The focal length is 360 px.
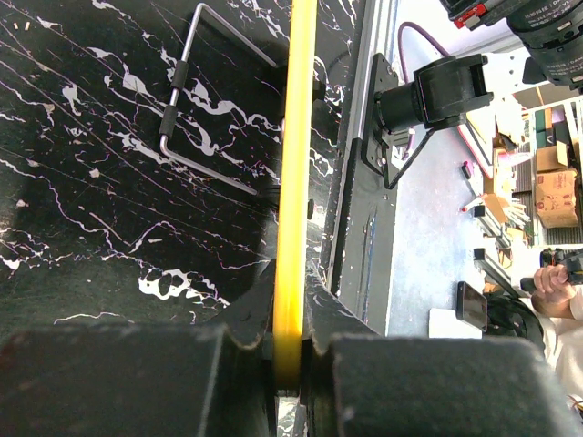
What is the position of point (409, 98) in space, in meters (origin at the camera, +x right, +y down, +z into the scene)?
(0.165, -0.174, 0.499)

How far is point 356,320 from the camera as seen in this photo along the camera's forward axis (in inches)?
3.48

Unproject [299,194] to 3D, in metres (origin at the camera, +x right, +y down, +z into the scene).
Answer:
(0.002, -0.007, 0.086)

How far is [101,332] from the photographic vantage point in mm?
35

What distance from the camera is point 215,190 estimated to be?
323 mm

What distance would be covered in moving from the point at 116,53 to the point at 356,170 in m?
0.322

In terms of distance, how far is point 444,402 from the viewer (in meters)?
0.031

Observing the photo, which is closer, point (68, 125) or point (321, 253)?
point (68, 125)

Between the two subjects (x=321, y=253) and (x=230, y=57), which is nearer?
(x=230, y=57)

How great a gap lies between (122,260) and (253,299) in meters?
0.193

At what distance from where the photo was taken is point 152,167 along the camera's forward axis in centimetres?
28.1

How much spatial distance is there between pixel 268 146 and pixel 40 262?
23.0 cm

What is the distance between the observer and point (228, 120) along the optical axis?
0.341 metres

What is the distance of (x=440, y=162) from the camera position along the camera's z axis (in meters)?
0.734

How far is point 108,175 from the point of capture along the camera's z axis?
0.841 feet

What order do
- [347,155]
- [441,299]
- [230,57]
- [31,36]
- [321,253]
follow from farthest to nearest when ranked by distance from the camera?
[441,299] > [347,155] > [321,253] > [230,57] > [31,36]

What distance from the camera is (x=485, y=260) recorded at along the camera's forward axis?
32.61 inches

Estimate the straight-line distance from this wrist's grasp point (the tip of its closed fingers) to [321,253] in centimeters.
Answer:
28.1

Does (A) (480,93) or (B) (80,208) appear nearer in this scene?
(B) (80,208)

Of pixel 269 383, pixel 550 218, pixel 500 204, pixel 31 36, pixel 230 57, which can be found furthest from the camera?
pixel 550 218

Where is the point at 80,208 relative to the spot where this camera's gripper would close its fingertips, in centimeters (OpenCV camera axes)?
(-14.3, -2.8, 9.2)

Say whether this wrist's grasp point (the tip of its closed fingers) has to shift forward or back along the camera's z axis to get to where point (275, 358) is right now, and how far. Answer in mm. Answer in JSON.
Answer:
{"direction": "back", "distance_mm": 69}

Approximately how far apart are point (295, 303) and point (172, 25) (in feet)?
1.024

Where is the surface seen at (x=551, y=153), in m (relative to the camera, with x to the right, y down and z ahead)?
(2.520, -0.667, 3.419)

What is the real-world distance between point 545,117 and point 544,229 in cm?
121.8

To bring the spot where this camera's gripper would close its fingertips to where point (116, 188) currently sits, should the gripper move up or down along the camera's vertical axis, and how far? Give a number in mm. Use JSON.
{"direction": "up", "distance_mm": 44}

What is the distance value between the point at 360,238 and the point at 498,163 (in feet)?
9.068
